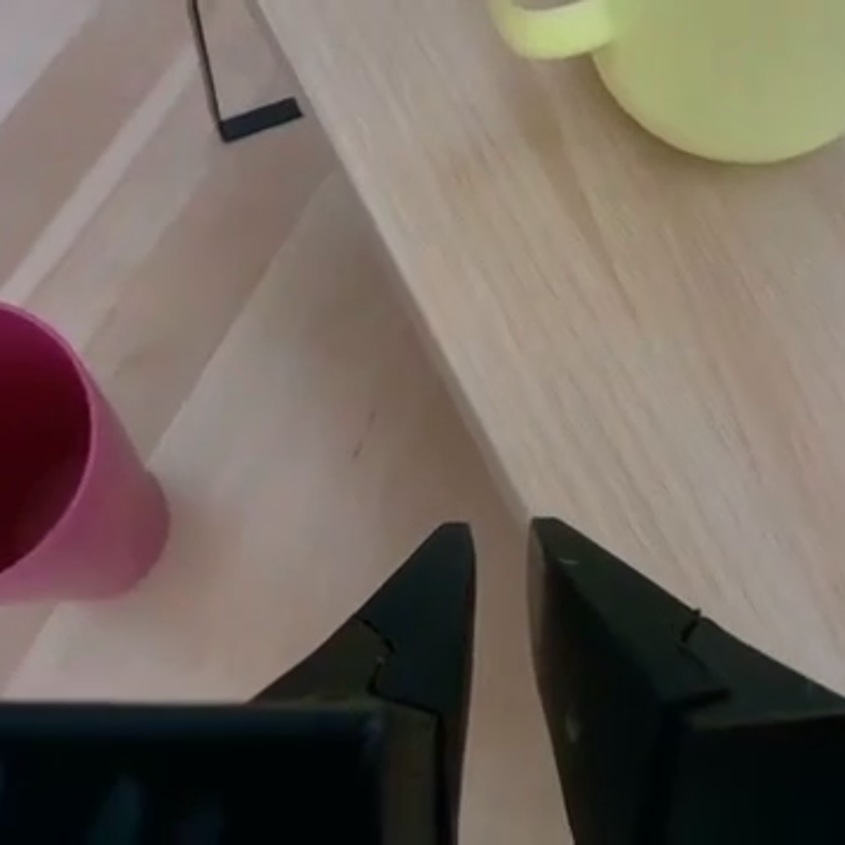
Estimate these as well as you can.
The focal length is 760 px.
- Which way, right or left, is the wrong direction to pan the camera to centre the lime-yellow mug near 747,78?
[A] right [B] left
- [B]
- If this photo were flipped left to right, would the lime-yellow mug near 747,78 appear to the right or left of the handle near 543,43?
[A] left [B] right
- [A]
